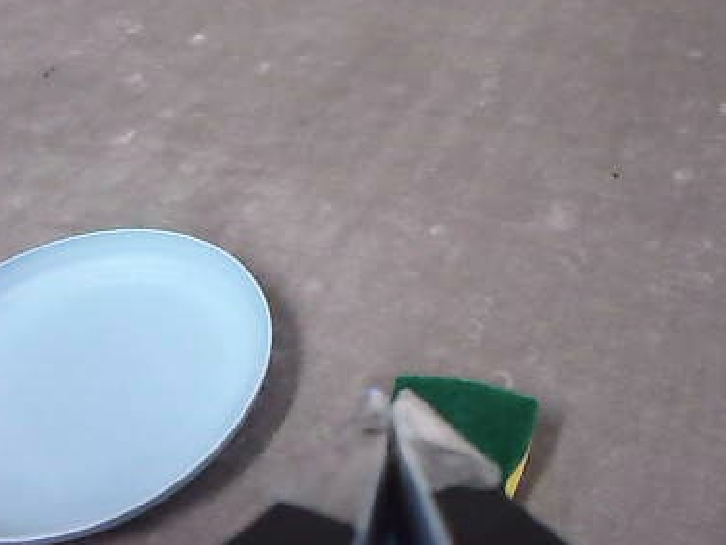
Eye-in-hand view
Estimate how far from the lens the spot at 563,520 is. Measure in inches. Close to 15.2 in.
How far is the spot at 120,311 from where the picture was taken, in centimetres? That's 49.8 cm.
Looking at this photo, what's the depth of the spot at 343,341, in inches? Around 18.7 in.
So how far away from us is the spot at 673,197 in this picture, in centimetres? Close to 52.9 cm.
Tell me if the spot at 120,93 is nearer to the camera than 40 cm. No
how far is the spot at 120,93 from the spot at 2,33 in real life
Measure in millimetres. Estimated: 171 mm.
